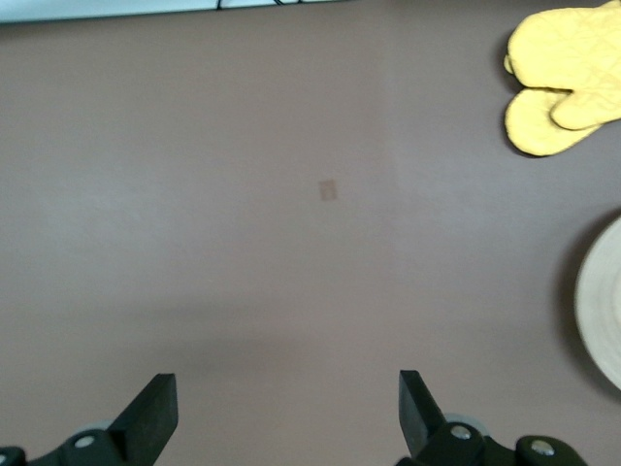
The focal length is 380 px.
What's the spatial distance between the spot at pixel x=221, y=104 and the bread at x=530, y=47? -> Bread not found.
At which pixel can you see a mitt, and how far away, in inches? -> x=568, y=78, 20.0 inches
